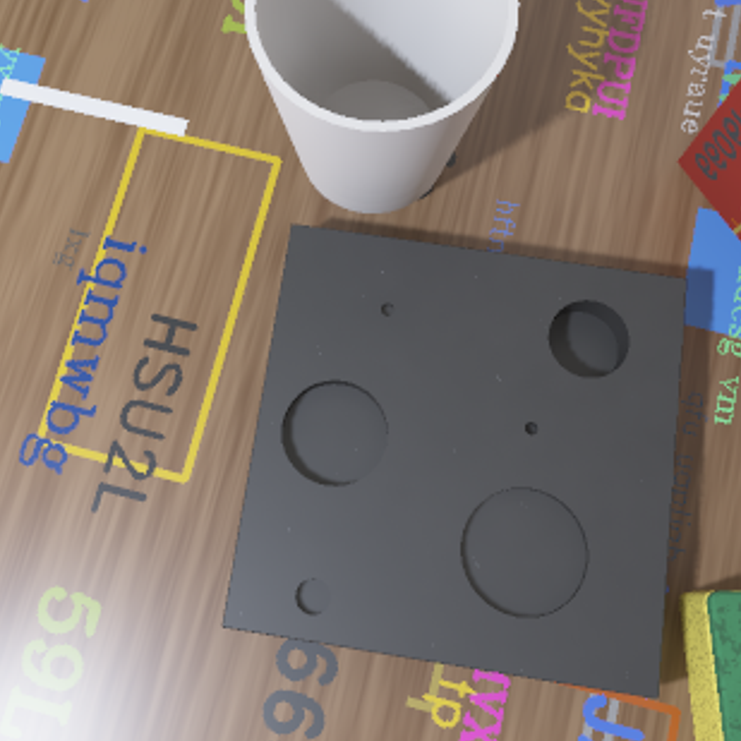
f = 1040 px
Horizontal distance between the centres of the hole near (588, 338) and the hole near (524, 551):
7.4 centimetres
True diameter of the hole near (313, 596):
1.1 centimetres
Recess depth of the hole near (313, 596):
0.3 centimetres
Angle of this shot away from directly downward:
12°
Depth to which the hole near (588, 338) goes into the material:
1.5 centimetres
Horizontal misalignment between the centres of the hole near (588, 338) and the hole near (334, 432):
9.1 centimetres
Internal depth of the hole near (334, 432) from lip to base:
0.7 centimetres
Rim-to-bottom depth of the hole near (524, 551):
0.4 centimetres
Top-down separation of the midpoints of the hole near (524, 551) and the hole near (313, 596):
6.9 centimetres
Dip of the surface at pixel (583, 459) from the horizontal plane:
0°
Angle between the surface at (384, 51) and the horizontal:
83°
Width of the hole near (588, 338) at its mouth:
2.7 centimetres
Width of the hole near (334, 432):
3.5 centimetres
